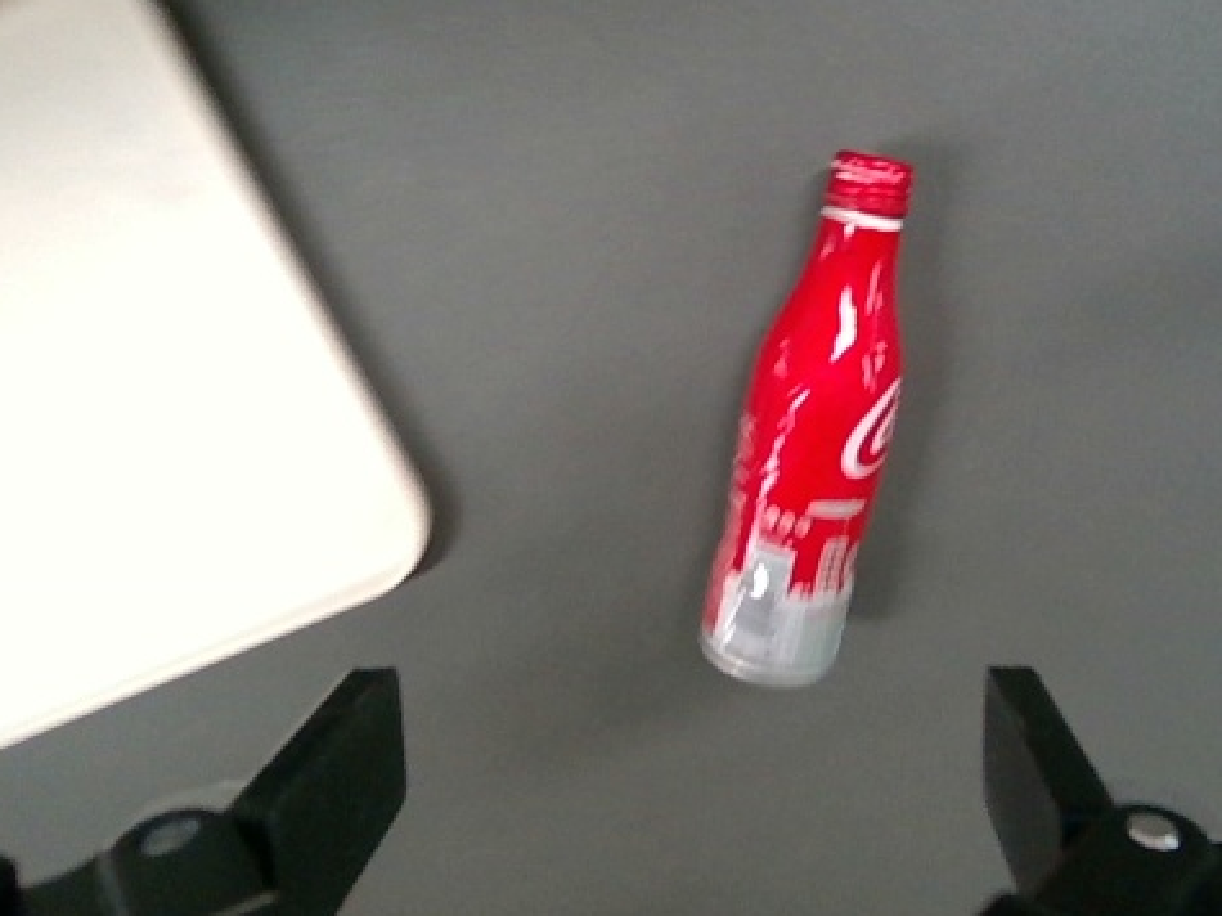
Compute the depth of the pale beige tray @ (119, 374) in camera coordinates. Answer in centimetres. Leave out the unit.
38.8
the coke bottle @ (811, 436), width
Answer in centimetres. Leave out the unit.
5.3
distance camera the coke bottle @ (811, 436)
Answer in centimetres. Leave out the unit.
33.0
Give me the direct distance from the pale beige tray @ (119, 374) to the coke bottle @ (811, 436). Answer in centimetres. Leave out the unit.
27.5
